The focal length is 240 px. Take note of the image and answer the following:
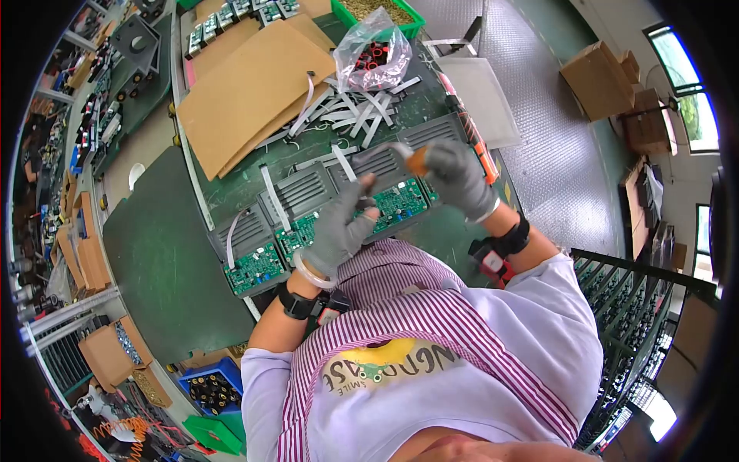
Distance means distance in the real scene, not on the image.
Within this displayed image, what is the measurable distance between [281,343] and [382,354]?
14.6 cm

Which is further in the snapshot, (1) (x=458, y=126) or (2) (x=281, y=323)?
(1) (x=458, y=126)

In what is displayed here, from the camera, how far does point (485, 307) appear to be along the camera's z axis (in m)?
0.222

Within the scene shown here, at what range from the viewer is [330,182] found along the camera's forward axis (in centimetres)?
45.8

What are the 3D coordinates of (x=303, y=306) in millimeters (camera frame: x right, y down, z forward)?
(-86, 106, 299)

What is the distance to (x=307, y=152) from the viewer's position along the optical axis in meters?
0.502

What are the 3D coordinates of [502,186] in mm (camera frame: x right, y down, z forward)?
(862, -261, 1324)

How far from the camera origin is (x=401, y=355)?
0.222m

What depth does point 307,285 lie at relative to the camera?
30.3cm

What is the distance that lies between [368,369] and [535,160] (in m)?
1.764

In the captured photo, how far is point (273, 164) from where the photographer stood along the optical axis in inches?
20.07

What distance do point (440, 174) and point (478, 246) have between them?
125 mm

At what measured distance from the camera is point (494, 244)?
11.95 inches

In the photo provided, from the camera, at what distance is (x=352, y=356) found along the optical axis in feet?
0.734

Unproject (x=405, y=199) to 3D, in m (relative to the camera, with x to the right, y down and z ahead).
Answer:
(0.072, -0.053, 0.440)

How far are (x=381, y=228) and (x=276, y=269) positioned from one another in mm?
221

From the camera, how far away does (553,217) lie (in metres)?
1.393

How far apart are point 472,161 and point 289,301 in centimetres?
29.5

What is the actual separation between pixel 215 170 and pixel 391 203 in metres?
0.419
